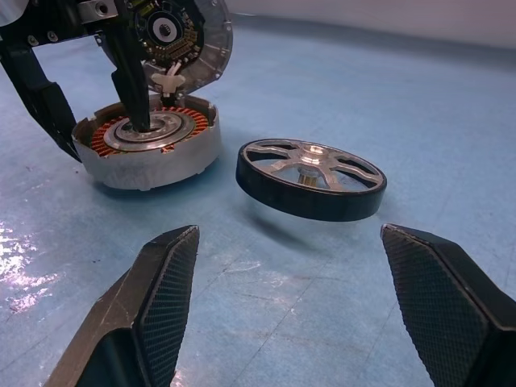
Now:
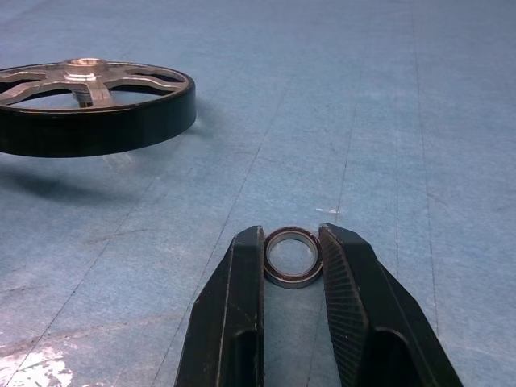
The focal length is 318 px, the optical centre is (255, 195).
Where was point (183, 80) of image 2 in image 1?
[376, 173]
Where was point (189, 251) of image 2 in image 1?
[373, 306]
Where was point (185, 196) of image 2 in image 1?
[367, 262]
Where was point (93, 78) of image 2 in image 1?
[318, 162]
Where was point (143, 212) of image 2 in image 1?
[336, 266]
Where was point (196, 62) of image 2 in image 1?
[369, 150]
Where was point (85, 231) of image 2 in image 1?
[295, 268]
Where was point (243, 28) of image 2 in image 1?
[409, 125]
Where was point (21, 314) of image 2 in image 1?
[257, 313]
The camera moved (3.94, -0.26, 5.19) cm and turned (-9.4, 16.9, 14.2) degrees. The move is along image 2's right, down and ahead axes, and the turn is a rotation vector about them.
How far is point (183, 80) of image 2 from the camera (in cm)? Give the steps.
In image 1: (376, 173)
Lens distortion: small
Corrected for the turn = (376, 173) rotated by (9.4, -16.9, -14.2) degrees = (265, 106)
Shift in x = 265 - 183 = 82 px
Pixels from centre = 265 - 255 = 10 px
Depth = (focal length * move right - pixels from centre * move ahead) / shift = (318 * 3.94 - 10 * 5.19) / 82 = (1252.92 - 51.9) / 82 = 1201.02 / 82 = 14.6 cm
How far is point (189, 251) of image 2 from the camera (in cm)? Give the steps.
In image 1: (373, 306)
Lens distortion: small
Corrected for the turn = (373, 306) rotated by (9.4, -16.9, -14.2) degrees = (287, 227)
Shift in x = 287 - 189 = 98 px
Pixels from centre = 287 - 255 = 32 px
Depth = (focal length * move right - pixels from centre * move ahead) / shift = (318 * 3.94 - 32 * 5.19) / 98 = (1252.92 - 166.08) / 98 = 1086.84 / 98 = 11.1 cm
